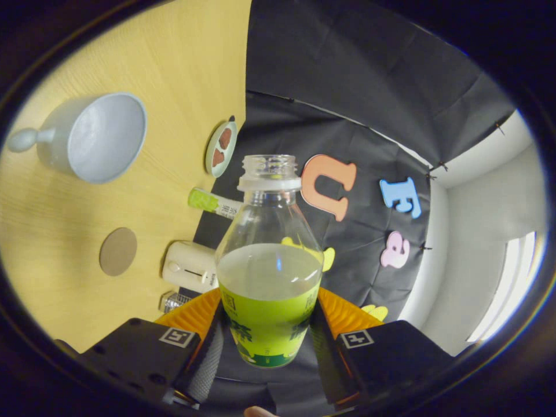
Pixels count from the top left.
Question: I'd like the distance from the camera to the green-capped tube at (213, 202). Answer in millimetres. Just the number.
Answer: 492

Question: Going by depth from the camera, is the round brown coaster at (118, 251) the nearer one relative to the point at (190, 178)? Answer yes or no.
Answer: Yes.

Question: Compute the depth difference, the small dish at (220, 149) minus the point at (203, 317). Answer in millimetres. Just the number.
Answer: 537

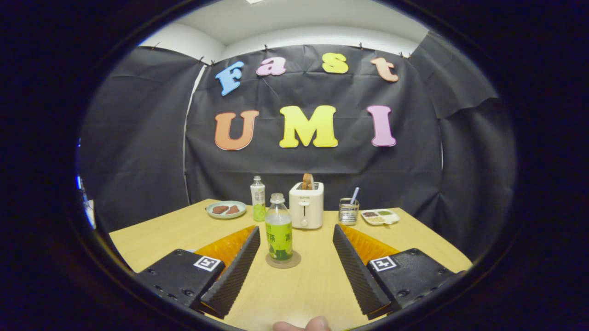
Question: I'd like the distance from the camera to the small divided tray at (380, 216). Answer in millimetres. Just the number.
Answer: 548

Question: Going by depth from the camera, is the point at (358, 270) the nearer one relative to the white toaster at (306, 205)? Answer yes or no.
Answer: Yes.

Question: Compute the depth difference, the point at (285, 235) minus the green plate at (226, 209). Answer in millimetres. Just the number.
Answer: -356

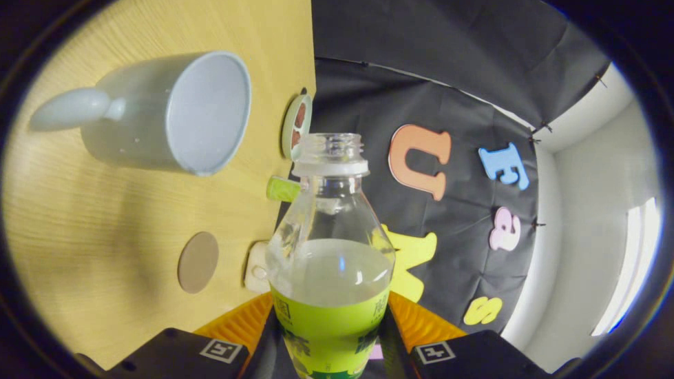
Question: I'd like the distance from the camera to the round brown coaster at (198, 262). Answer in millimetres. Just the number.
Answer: 295

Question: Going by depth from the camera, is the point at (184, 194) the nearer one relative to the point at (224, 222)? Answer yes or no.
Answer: Yes.

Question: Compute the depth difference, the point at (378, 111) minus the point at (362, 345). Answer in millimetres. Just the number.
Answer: 709

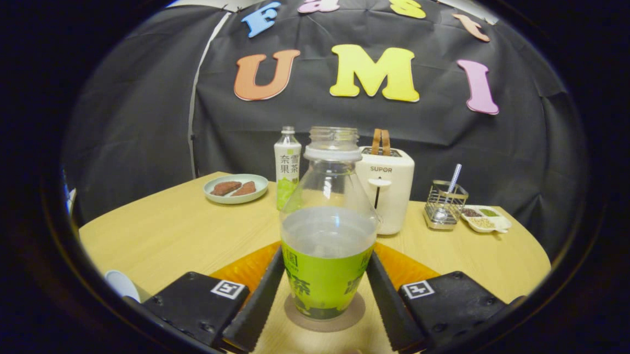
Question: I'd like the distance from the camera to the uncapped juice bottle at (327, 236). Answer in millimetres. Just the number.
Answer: 97

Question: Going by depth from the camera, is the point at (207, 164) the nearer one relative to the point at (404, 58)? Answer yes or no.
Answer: No.

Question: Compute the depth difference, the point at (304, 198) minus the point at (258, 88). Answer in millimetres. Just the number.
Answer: -506

